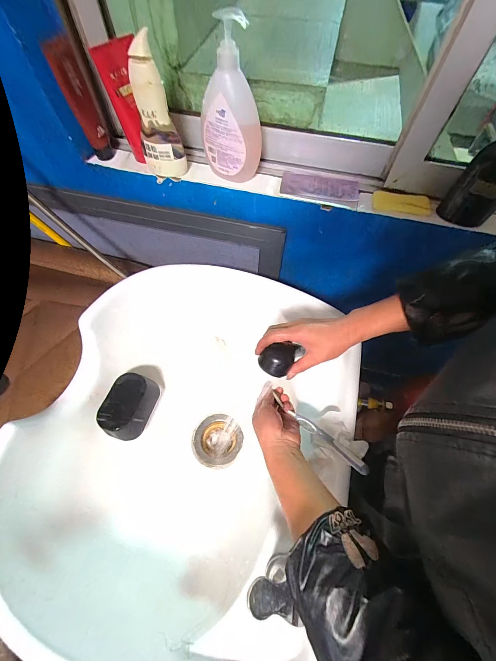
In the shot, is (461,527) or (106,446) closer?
(461,527)

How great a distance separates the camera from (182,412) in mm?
643

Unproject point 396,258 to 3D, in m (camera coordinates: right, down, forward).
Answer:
(0.288, -0.139, 0.539)

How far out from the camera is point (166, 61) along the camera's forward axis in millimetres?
486

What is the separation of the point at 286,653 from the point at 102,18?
929 millimetres

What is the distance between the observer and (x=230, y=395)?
658 mm

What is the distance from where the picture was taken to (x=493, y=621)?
0.13 meters

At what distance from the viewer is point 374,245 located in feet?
1.74

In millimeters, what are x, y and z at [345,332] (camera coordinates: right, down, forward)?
(130, 3, 370)

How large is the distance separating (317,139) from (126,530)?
29.66 inches

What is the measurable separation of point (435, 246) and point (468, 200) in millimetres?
83

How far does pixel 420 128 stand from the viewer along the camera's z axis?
1.344 feet

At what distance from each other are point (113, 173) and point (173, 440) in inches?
22.31

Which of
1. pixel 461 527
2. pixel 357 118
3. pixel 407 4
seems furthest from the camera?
pixel 407 4

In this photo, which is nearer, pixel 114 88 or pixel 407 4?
pixel 114 88

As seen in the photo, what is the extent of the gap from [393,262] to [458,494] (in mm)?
470

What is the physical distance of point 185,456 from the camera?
1.968 ft

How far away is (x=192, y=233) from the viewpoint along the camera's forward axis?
1.951 feet

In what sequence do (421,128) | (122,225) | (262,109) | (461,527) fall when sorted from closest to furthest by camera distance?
(461,527)
(421,128)
(262,109)
(122,225)

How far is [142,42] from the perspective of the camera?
0.37 metres

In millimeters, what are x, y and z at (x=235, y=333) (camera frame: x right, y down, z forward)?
(-30, 7, 660)

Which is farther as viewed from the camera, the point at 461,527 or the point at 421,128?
the point at 421,128

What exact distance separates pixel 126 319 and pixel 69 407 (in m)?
0.20
